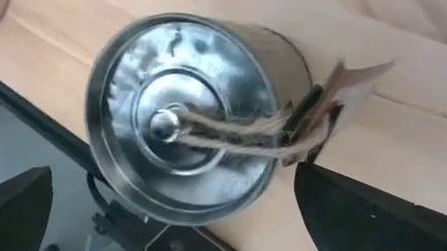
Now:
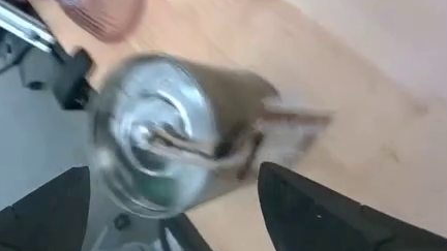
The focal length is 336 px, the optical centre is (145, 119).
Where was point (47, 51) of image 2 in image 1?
out of view
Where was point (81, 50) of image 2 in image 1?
out of view
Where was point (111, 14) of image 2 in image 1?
out of view
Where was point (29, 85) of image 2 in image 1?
out of view
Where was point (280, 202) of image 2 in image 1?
on the gripper
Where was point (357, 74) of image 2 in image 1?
out of view
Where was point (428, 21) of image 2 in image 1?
out of view
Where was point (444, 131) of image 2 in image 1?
out of view
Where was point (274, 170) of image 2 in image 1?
on the gripper
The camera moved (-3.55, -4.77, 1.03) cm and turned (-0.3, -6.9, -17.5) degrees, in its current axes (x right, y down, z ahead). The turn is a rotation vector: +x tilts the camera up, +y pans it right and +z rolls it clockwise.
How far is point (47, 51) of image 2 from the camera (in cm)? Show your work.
Match in image 1: out of view, so can't triangulate
Depth ≈ 35.4 cm
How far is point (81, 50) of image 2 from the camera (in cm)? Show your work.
Match in image 1: out of view, so can't triangulate
Depth ≈ 31.4 cm
